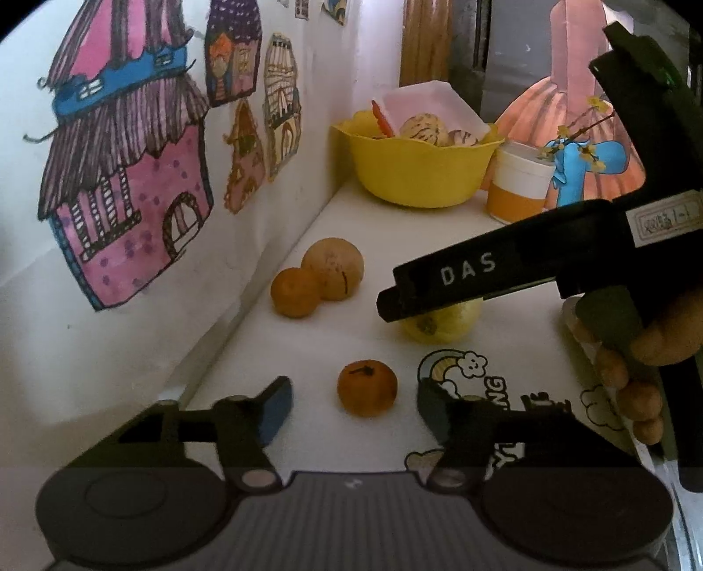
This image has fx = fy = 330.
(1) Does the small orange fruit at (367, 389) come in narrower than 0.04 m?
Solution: yes
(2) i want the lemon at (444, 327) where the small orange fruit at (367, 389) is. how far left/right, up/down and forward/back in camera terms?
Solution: left by 0.044 m, then down by 0.027 m, then back by 0.025 m
